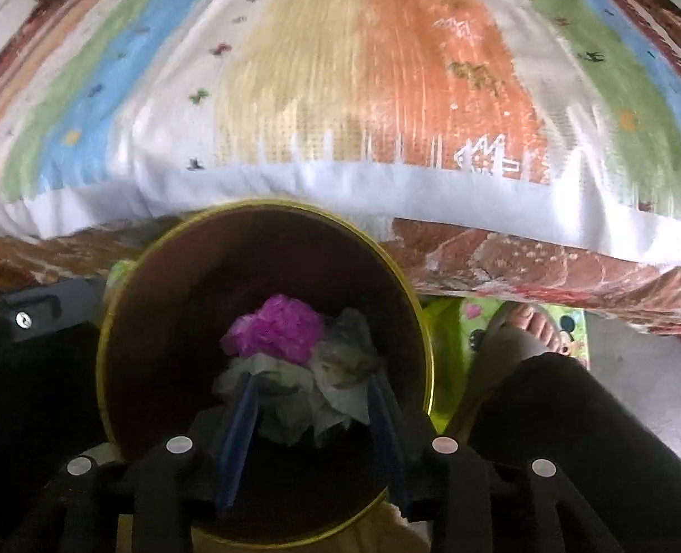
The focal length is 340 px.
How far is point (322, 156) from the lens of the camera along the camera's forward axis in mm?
210

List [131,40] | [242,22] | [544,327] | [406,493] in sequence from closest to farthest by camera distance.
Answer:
[406,493] < [242,22] < [131,40] < [544,327]

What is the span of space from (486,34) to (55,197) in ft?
1.355

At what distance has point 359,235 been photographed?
0.738ft

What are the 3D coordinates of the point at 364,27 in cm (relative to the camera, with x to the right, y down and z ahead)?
(2.4, -20.2, 22.4)

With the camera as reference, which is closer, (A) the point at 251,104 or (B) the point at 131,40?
(A) the point at 251,104

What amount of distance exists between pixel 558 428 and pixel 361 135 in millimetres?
234

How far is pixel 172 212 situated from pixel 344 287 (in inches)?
6.92

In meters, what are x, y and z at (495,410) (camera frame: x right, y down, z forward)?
(0.131, 0.108, 0.249)

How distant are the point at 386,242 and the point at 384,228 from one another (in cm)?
1.4

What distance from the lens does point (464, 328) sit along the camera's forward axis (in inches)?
17.98

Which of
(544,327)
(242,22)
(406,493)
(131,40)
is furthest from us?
(544,327)

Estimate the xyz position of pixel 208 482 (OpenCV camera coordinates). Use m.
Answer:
(-0.029, 0.046, 0.062)

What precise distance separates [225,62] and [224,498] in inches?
10.77

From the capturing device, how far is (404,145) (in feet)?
0.654

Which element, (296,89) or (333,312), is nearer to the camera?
(296,89)

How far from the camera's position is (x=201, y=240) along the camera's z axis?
26.0 cm

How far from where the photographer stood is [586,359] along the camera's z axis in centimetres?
41.5

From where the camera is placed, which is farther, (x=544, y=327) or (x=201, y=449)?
(x=544, y=327)

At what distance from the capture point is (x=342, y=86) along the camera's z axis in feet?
0.650

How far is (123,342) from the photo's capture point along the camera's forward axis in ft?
0.778

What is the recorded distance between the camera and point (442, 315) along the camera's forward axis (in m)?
0.503

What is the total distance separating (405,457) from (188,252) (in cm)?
24.4
